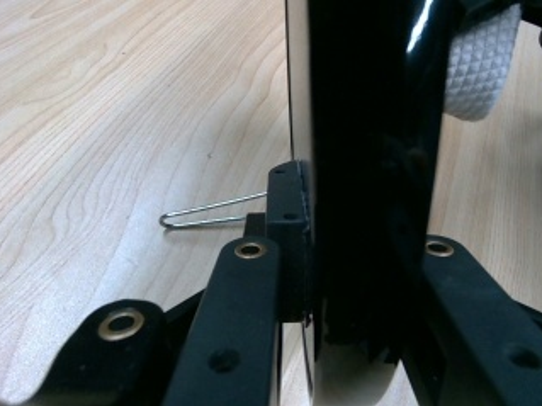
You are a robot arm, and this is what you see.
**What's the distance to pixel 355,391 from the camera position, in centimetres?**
The estimated depth of pixel 355,391 from the camera is 7.6 cm.

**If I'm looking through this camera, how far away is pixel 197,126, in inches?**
Measured from the camera, pixel 197,126 is 9.8 in away.

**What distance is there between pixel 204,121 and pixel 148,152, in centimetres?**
Pixel 148,152 lies at a distance from pixel 204,121 of about 4.3 cm.

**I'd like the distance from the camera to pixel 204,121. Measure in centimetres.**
Pixel 204,121 sits 25.2 cm from the camera.

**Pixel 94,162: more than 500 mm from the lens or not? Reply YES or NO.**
NO.

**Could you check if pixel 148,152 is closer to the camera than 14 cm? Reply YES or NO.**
NO.

